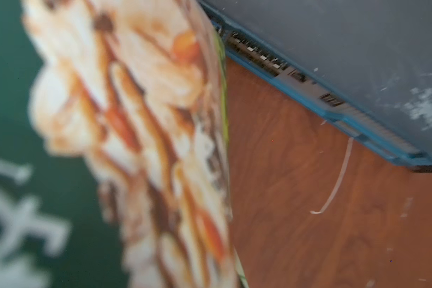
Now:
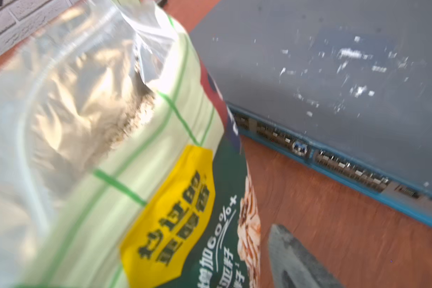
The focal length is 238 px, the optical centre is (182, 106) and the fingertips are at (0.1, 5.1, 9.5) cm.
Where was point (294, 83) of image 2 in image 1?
out of view
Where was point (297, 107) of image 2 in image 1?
out of view
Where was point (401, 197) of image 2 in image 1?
[291, 81]
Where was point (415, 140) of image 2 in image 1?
[316, 28]
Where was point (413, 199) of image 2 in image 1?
[299, 83]
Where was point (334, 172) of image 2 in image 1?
[240, 56]
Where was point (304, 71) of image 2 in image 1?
out of view
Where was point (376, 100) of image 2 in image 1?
out of view
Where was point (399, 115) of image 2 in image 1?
[310, 0]
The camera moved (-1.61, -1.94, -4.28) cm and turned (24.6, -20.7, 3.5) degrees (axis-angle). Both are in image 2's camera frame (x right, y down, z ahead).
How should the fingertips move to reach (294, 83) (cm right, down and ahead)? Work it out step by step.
In image 1: out of view, so can't triangulate
Estimated depth ~ 28.5 cm
Right of the camera ~ 13.4 cm
Down from the camera ~ -2.5 cm
From the fingertips = (right, down, depth) - fingertips = (13.4, -2.5, 28.5) - (0.1, 5.1, 9.5) = (13.3, -7.6, 19.0) cm
Would closing now pinch that exact spot? no
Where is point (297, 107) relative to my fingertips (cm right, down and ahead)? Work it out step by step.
In image 1: out of view, so can't triangulate
Estimated depth ~ 26.4 cm
Right of the camera = (x - centre x) * depth / focal length = (297 - 182) * 26.4 / 238 = 12.8 cm
Down from the camera = (y - centre y) * depth / focal length = (107 - 106) * 26.4 / 238 = 0.1 cm
From the fingertips = (right, down, depth) - fingertips = (12.8, 0.1, 26.4) - (0.1, 5.1, 9.5) = (12.7, -5.0, 16.9) cm
Would closing now pinch that exact spot? no
